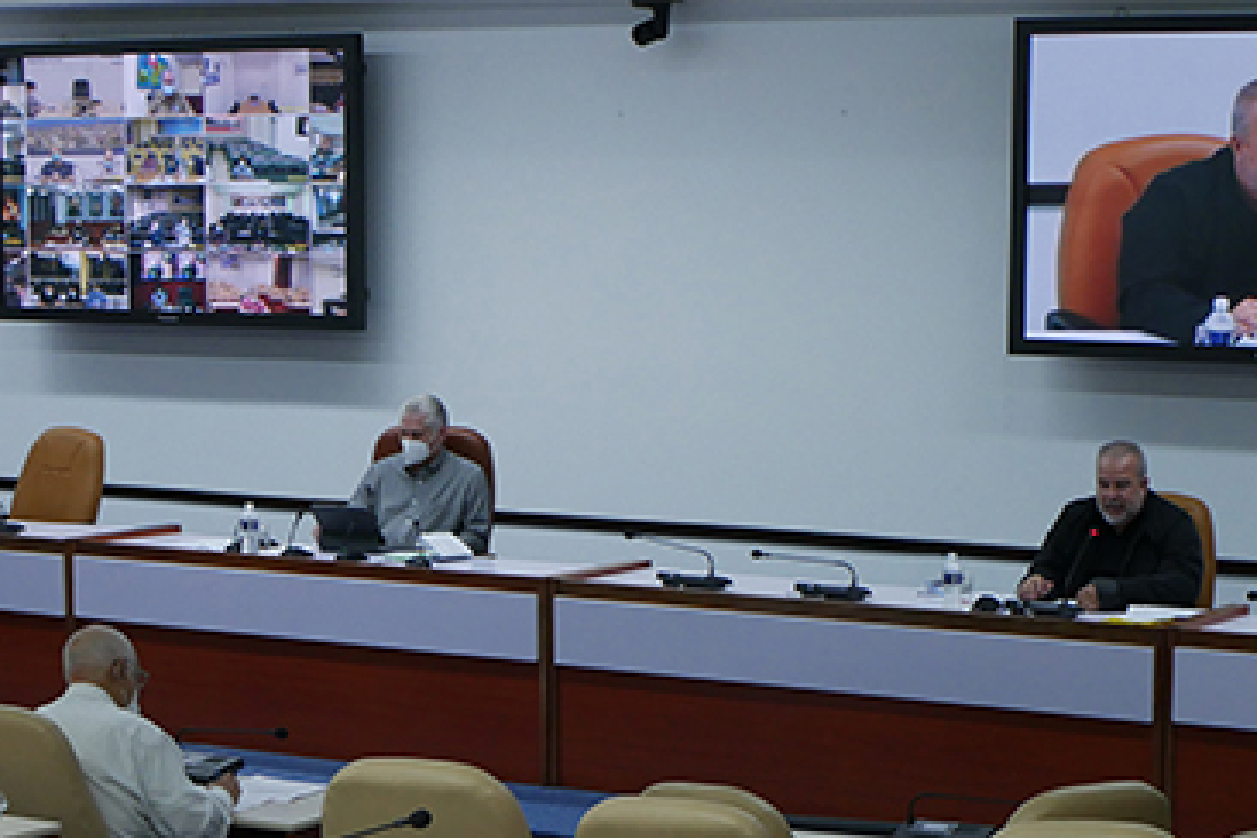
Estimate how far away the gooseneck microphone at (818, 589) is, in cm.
609.8
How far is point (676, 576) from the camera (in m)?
6.281
